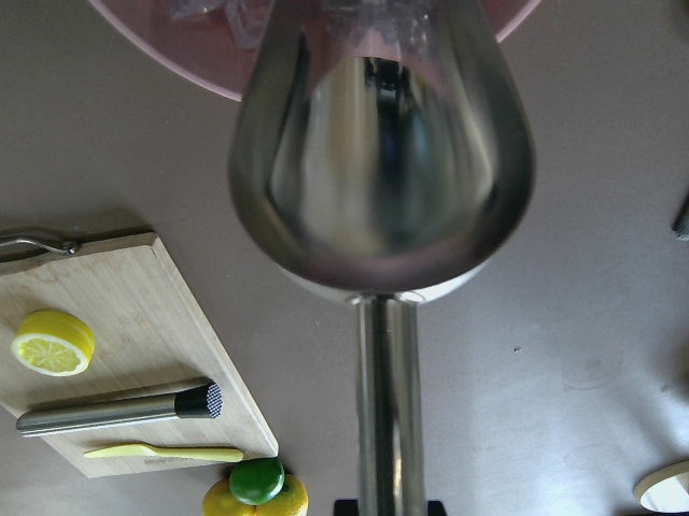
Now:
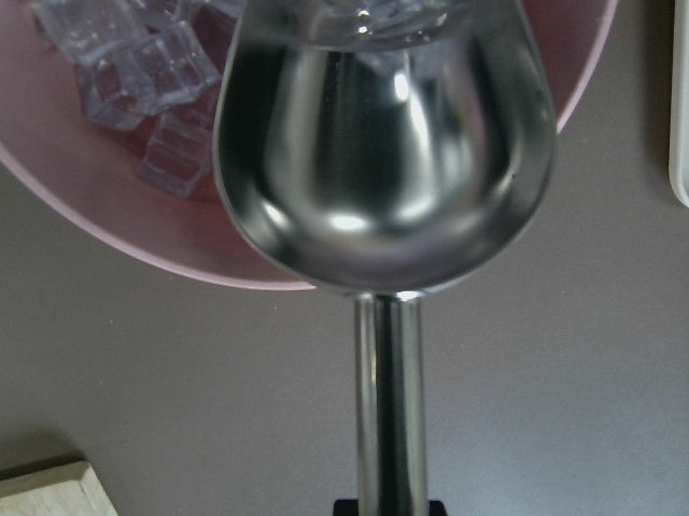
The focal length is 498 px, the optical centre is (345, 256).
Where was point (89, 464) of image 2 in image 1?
[157, 235]
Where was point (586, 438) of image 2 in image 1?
[565, 253]
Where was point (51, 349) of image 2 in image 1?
[121, 142]
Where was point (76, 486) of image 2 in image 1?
[149, 250]
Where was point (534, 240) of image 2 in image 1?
[546, 72]
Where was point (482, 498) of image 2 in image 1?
[468, 291]
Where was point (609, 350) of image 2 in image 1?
[600, 181]
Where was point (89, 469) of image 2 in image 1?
[158, 238]
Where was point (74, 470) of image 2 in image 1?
[147, 238]
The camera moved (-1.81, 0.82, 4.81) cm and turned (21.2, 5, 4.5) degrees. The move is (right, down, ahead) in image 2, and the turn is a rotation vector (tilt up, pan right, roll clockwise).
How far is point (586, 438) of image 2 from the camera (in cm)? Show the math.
Same point in image 1: (565, 253)
Lens distortion: small
With the camera's turn undone = (565, 253) rotated by (-21.2, -5, -4.5) degrees = (533, 426)
Parallax in x = 533 - 586 = -53 px
Pixels from centre = 533 - 345 = 188 px
Depth = (focal length · move right - pixels from centre · move ahead) / parallax = (498 · (-1.81) - 188 · 4.81) / (-53) = (-901.38 - 904.28) / (-53) = -1805.66 / (-53) = 34.1 cm
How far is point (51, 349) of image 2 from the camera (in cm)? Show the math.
Same point in image 1: (121, 142)
Lens distortion: small
With the camera's turn undone = (121, 142) rotated by (-21.2, -5, -4.5) degrees = (67, 348)
Parallax in x = 67 - 51 = 16 px
Pixels from centre = 67 - 345 = -278 px
Depth = (focal length · move right - pixels from centre · move ahead) / parallax = (498 · (-1.81) - (-278) · 4.81) / 16 = (-901.38 - (-1337.18)) / 16 = 435.8 / 16 = 27.2 cm
